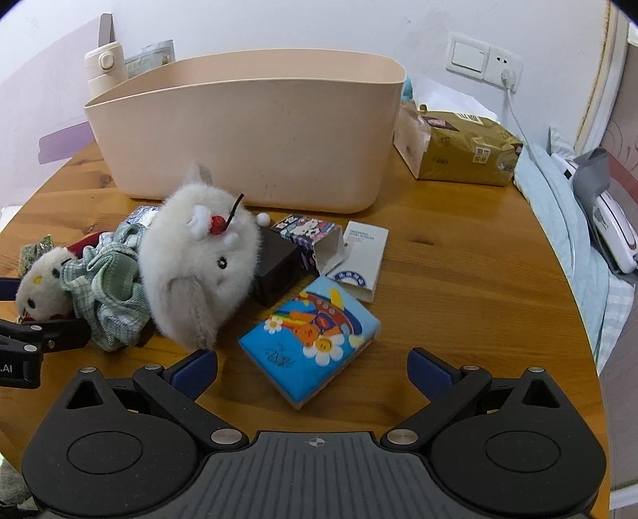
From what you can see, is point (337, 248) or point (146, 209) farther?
point (146, 209)

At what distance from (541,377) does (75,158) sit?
64.5 cm

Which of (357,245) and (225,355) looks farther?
(357,245)

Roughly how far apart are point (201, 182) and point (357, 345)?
5.11 inches

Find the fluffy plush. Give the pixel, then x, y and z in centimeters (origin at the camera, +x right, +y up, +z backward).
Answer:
[199,259], at (-5.8, 1.1, -14.1)

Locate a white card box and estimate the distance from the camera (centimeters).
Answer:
(359,259), 19.8 centimeters

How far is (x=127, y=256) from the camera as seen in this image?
15.5cm

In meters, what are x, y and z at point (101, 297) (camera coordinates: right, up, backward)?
(-0.123, -0.009, -0.139)

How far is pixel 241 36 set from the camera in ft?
1.511

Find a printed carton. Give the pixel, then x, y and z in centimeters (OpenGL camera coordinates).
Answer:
[306, 235], at (-0.5, 2.8, -18.4)

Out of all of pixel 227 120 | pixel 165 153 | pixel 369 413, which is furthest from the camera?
pixel 165 153

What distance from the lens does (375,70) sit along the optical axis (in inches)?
10.96

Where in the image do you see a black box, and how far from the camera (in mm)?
(275, 263), 174 mm

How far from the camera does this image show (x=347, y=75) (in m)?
0.298

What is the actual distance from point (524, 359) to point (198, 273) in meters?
0.213

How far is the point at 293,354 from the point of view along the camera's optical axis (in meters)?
0.147

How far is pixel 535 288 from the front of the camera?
0.206 metres

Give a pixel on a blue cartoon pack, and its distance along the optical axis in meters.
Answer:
(311,339), 0.152 meters

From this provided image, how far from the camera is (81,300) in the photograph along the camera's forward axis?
0.466 feet

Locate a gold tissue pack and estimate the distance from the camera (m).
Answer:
[458, 147], 0.261 m

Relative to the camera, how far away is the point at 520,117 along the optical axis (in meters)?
0.489

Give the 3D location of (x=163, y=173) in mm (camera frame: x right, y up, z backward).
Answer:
(-133, 94, -225)

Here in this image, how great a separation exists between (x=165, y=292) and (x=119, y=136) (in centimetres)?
16.9
